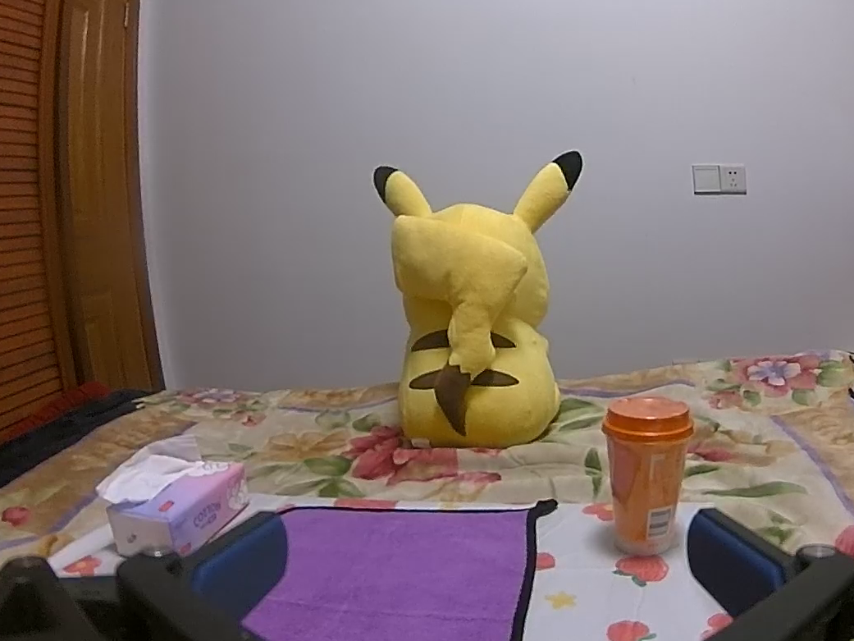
**Quick one: the orange cup wider than 4.1 cm?
Options: No | Yes**
Yes

**In the picture, would the yellow plush toy be moved right or left to get to the orange cup?
Options: right | left**
right

**Toward which side of the image, left or right, must the tissue box at (193, 506) move to be horizontally centred?
Options: right | left**
right

